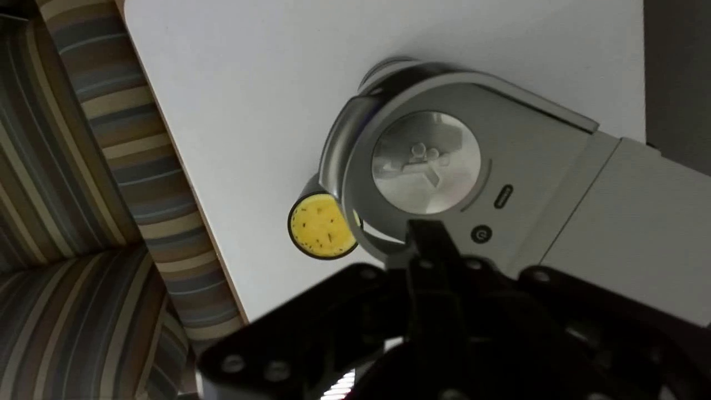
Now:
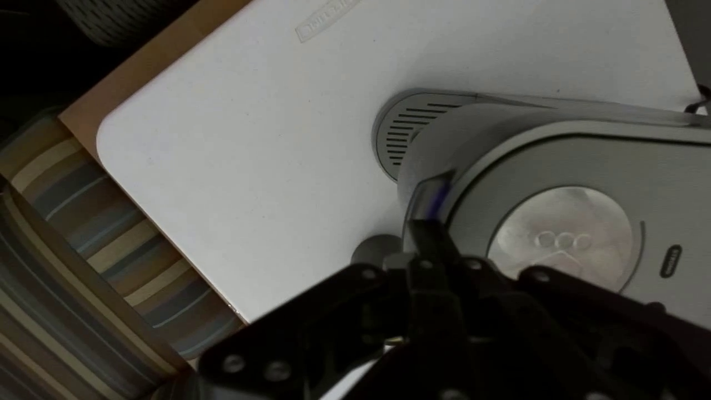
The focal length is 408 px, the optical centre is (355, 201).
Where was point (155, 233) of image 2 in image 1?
[150, 102]
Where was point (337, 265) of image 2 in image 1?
[294, 185]
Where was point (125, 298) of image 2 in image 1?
[103, 149]
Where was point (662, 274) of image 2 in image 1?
[495, 205]
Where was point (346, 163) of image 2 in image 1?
[332, 98]
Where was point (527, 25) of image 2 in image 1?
[524, 38]
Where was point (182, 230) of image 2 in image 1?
[173, 103]
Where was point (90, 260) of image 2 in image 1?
[84, 104]
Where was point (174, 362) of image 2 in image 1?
[126, 234]
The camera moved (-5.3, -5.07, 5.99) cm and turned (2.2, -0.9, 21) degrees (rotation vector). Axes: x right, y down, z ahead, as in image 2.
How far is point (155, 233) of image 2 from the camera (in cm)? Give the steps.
In image 1: (150, 102)
Lens distortion: small
Without the rotation = (150, 102) rotated by (-2.2, 0.9, -21) degrees = (140, 196)
Shift in y = 196 - 233 = -37 px
Pixels from centre = 196 - 201 = -5 px
Depth = (focal length × move down - pixels from centre × move ahead) / shift = (408 × (-5.07) - (-5) × 5.99) / (-37) = (-2068.56 - (-29.95)) / (-37) = -2038.61 / (-37) = 55.1 cm
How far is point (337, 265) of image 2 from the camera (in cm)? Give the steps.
In image 1: (294, 185)
Lens distortion: small
Without the rotation = (294, 185) rotated by (-2.2, 0.9, -21) degrees = (302, 222)
Shift in y = 222 - 265 = -43 px
Pixels from centre = 222 - 201 = 21 px
Depth = (focal length × move down - pixels from centre × move ahead) / shift = (408 × (-5.07) - 21 × 5.99) / (-43) = (-2068.56 - 125.79) / (-43) = -2194.35 / (-43) = 51.0 cm
